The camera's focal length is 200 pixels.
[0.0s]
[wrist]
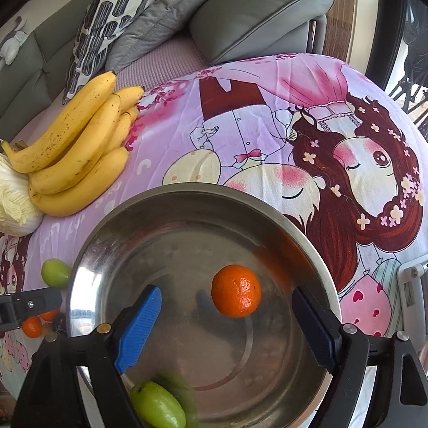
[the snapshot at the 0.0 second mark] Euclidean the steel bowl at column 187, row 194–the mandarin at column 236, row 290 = 8.2 cm.
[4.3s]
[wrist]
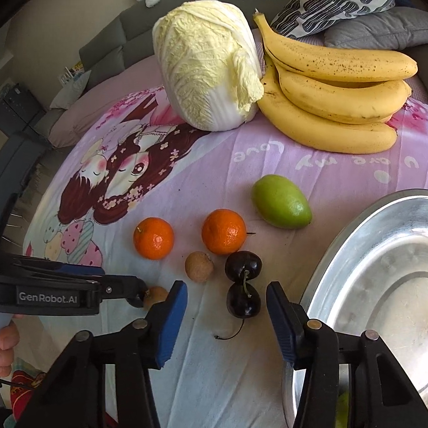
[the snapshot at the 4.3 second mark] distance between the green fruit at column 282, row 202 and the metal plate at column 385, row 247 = 9.7 cm.
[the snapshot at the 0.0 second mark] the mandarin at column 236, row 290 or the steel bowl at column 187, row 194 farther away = The steel bowl.
